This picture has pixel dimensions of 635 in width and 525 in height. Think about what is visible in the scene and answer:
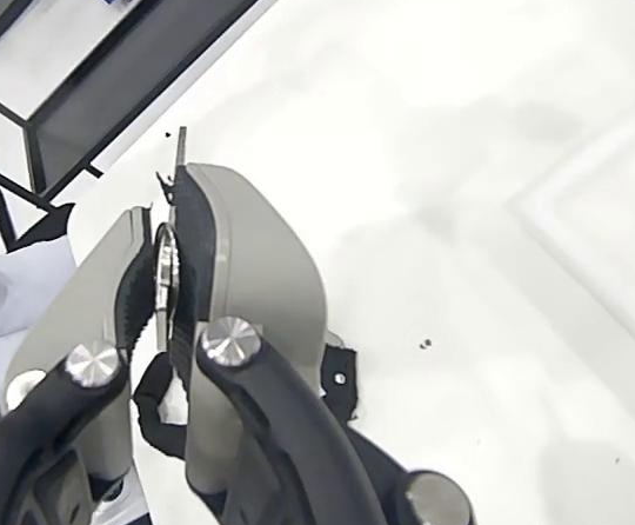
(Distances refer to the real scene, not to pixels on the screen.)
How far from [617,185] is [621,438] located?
16.0cm

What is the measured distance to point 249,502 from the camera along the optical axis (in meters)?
0.083

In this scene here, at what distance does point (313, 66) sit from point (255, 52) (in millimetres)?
102

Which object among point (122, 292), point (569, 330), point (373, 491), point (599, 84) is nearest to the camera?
point (373, 491)

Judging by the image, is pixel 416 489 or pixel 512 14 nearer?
pixel 416 489

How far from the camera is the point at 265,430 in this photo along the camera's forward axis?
0.077 metres

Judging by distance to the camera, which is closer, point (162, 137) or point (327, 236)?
point (327, 236)

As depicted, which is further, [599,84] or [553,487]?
[599,84]

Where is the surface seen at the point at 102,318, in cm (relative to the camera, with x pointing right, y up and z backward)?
(-3.7, -1.0, -9.3)

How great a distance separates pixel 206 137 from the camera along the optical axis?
682mm

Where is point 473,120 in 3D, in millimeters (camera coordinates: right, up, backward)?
(134, 125, -524)

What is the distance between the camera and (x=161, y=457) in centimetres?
53.8

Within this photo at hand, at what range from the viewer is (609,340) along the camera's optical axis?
16.47 inches

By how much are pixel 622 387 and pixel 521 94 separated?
9.66 inches

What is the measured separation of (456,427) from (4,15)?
98.1 centimetres

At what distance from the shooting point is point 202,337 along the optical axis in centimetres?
8.7

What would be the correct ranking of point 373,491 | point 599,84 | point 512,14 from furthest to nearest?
point 512,14, point 599,84, point 373,491

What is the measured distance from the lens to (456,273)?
18.91 inches

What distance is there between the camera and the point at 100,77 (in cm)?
122.2

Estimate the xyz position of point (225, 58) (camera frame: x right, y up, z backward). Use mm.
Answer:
(-121, 271, -723)

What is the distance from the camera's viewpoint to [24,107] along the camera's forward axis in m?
2.341

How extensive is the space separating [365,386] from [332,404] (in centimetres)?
3.3

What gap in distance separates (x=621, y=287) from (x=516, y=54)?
24.1 centimetres
